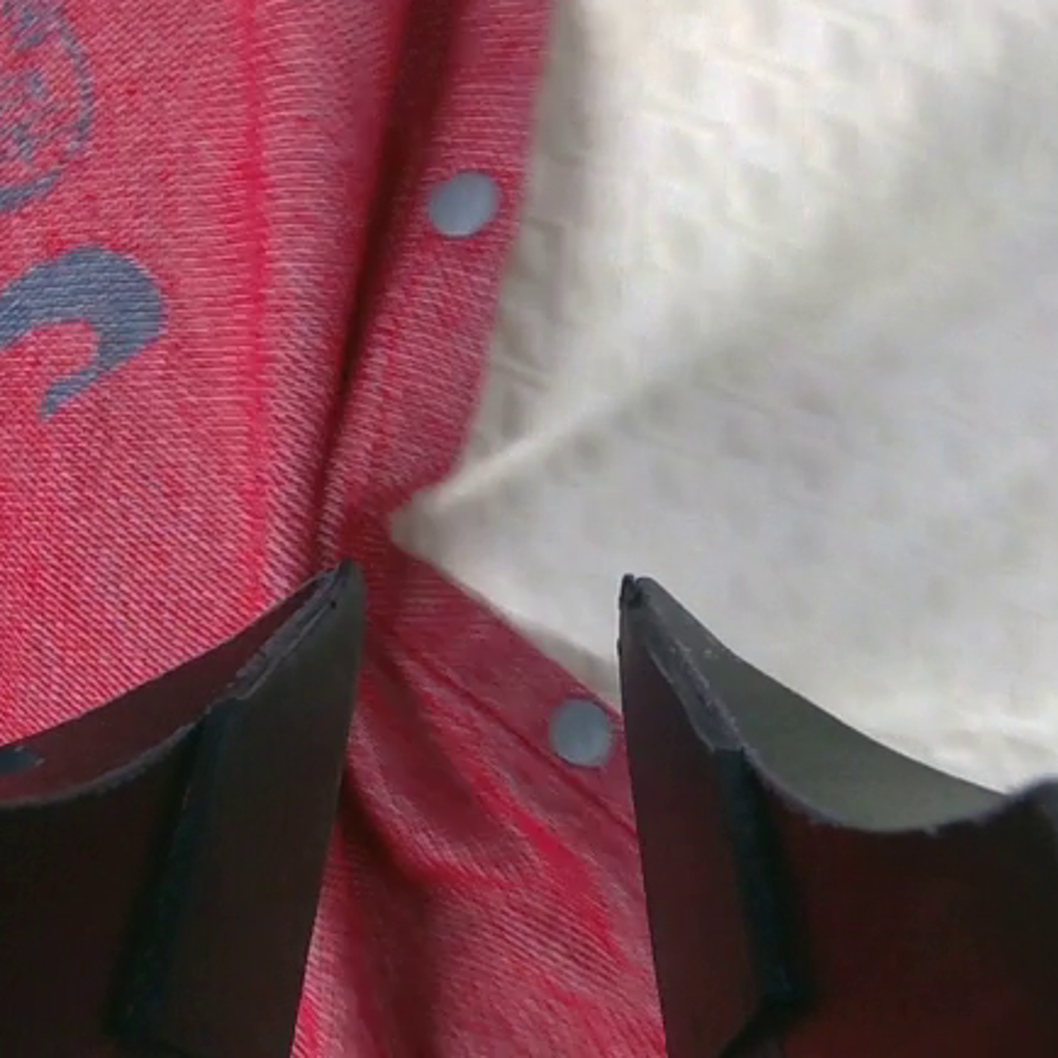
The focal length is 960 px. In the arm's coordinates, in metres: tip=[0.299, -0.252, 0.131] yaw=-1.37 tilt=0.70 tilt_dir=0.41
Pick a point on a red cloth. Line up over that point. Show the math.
Red cloth: pixel (125, 137)
Spot straight below the gripper: (525, 539)
Error right in the picture: about -0.071 m
Error up in the picture: about 0.073 m
Picture right, in the arm's axes = (cos(yaw), sin(yaw)) = (cos(-1.37), sin(-1.37)) = (0.199, -0.980)
Picture up, in the arm's axes = (-sin(yaw), cos(yaw)) = (0.980, 0.199)
Move = error right * picture right + error up * picture up = -0.071 * (0.199, -0.980) + 0.073 * (0.980, 0.199) = (0.057, 0.084) m
New position = tip + move = (0.299, -0.252) + (0.057, 0.084) = (0.356, -0.168) m
Distance to move = sqrt(0.057^2 + 0.084^2) = 0.102 m
Lined up before the move (within 0.02 m)? 0.102 >= 0.02, so no
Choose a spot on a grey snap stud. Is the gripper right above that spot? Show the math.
Grey snap stud: pixel (581, 727)
Spot straight below the gripper: (525, 539)
Error right in the picture: about 0.013 m
Error up in the picture: about -0.033 m
Picture right, in the arm's axes = (cos(yaw), sin(yaw)) = (cos(-1.37), sin(-1.37)) = (0.199, -0.980)
Picture up, in the arm's axes = (-sin(yaw), cos(yaw)) = (0.980, 0.199)
Move = error right * picture right + error up * picture up = 0.013 * (0.199, -0.980) + (-0.033) * (0.980, 0.199) = (-0.030, -0.019) m
New position = tip + move = (0.299, -0.252) + (-0.030, -0.019) = (0.269, -0.271) m
Distance to move = sqrt((-0.030)^2 + (-0.019)^2) = 0.036 m
Lined up (within 0.02 m)? 0.036 >= 0.02, so no
